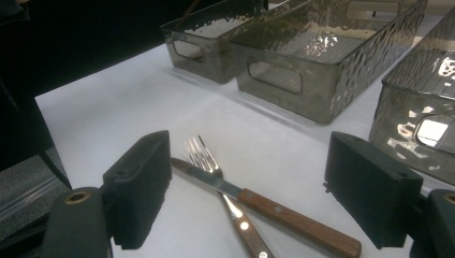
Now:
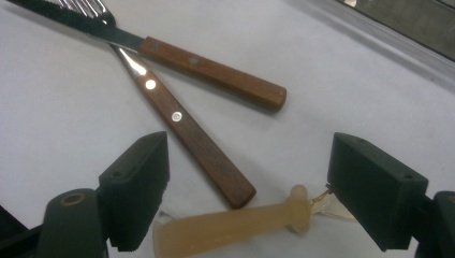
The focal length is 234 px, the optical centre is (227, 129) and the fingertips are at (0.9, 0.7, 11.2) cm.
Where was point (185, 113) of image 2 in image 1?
[270, 253]
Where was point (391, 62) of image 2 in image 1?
out of view
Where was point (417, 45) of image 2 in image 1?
out of view
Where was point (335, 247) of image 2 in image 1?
out of view
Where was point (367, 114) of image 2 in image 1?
out of view
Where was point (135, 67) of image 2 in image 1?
[234, 210]
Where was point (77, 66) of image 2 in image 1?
[193, 205]
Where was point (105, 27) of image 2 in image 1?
[217, 179]
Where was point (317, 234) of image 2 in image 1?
out of view
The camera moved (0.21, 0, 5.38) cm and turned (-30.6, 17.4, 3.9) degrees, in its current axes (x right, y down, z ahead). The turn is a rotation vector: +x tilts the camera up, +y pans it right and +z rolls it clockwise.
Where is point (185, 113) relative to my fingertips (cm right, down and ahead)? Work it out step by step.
Same point in image 1: (270, 253)
Lens distortion: small
With the camera's turn undone = (270, 253) rotated by (30.6, -17.4, -3.9) degrees = (199, 116)
Shift in x = 199 - 185 = 14 px
Pixels from centre = 199 - 227 = -28 px
Depth = (focal length × move right - pixels from centre × move ahead) / shift = (234 × 0.21 - (-28) × 5.38) / 14 = (49.14 - (-150.64)) / 14 = 199.78 / 14 = 14.3 cm
Right of the camera = (x - centre x) × depth / focal length = (185 - 227) × 14.3 / 234 = -2.6 cm
Down from the camera = (y - centre y) × depth / focal length = (113 - 129) × 14.3 / 234 = -1.0 cm
Offset = (right, down, depth) - fingertips = (-2.6, -1.0, 14.3) - (0.9, 0.7, 11.2) = (-3.5, -1.7, 3.1) cm
Between the fingers? no
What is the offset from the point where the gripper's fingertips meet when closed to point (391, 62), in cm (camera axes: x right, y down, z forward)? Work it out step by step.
Same point in image 1: out of view, so can't triangulate
Depth by eye ≈ 16.6 cm
Right of the camera ≈ 11.8 cm
Down from the camera ≈ -4.7 cm
Offset = (right, down, depth) - fingertips = (11.8, -4.7, 16.6) - (0.9, 0.7, 11.2) = (10.9, -5.4, 5.4) cm
Between the fingers? no
